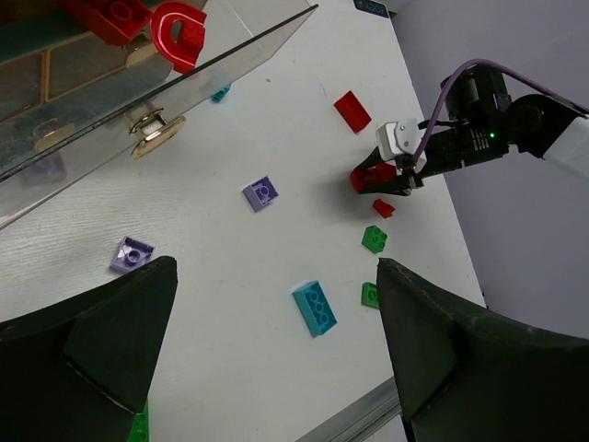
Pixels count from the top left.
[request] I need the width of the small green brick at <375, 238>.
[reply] 3.9cm
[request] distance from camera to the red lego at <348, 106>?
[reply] 60.5cm
